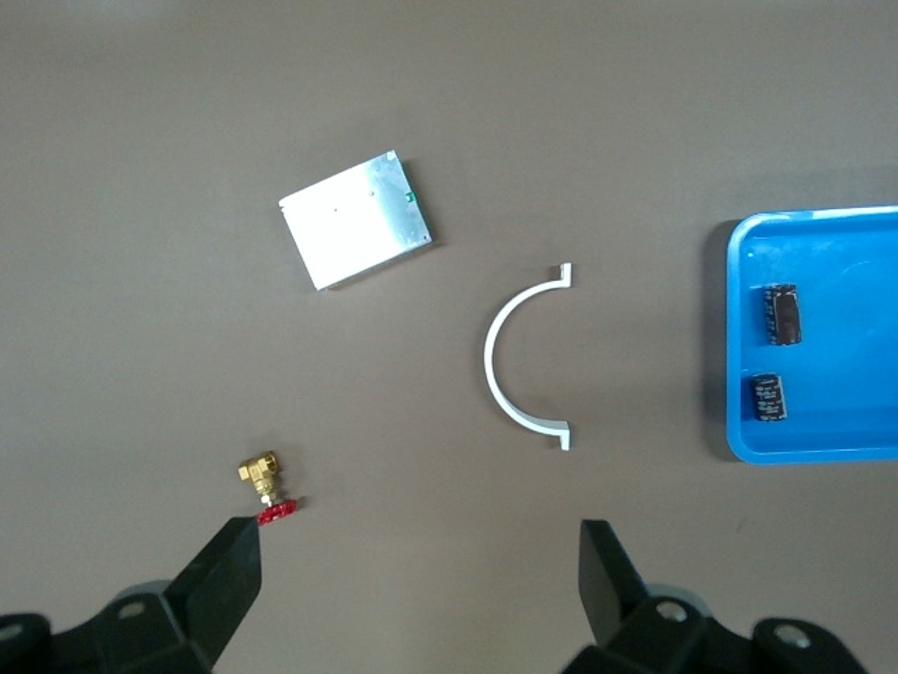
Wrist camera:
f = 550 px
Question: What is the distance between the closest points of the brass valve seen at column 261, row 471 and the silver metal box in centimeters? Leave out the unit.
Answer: 20.0

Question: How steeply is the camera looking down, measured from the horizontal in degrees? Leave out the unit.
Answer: 84

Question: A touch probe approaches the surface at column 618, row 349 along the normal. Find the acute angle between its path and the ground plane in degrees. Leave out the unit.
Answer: 90

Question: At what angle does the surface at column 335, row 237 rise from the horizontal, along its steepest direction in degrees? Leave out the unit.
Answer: 2

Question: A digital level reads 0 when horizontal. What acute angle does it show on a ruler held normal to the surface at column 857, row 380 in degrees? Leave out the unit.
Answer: 90

